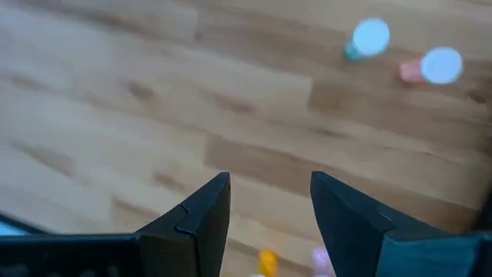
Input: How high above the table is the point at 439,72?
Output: 2.4 in
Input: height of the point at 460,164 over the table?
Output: 0.0 in
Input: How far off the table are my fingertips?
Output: 7.2 in
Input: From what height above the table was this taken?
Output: 11.3 in
